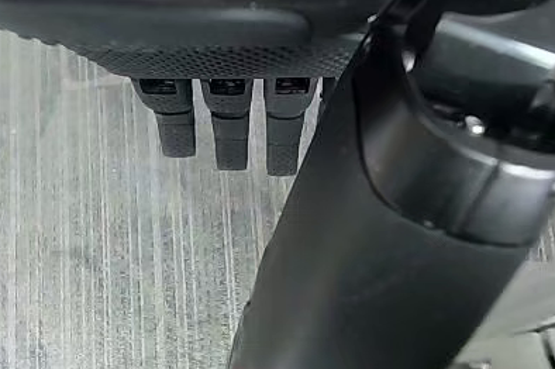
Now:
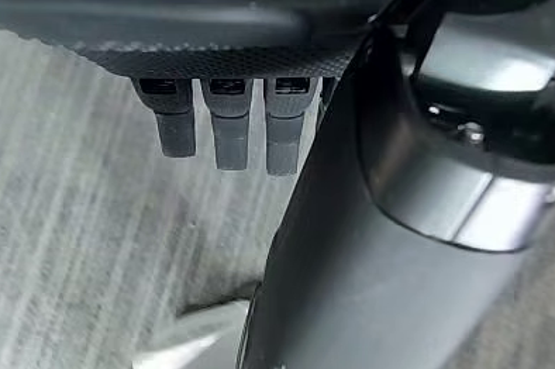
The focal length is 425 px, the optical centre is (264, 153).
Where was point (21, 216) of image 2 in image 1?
[133, 257]
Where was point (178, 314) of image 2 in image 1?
hidden
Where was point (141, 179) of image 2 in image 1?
[220, 188]
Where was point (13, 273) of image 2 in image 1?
[143, 309]
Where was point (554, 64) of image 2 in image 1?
on the gripper
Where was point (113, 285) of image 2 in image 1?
[231, 292]
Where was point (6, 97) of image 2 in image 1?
[85, 161]
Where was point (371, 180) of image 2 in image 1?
on the gripper
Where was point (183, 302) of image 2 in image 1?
hidden
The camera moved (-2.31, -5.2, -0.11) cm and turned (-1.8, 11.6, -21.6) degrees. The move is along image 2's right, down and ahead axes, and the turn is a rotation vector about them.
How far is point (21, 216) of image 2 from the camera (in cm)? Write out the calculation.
Match in image 1: (133, 257)
Lens distortion: small
Without the rotation = (133, 257) rotated by (1.8, -11.6, 21.6) degrees = (3, 175)
Parallax in y = 175 - 216 = -41 px
Pixels from centre = 175 - 153 = 22 px
Depth = (focal length * move down - pixels from centre * move ahead) / parallax = (425 * (-5.2) - 22 * (-0.11)) / (-41) = (-2210 - (-2.42)) / (-41) = -2207.58 / (-41) = 53.8 cm
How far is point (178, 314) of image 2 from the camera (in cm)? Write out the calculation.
Match in image 1: hidden, so can't triangulate
Depth: about 56.9 cm
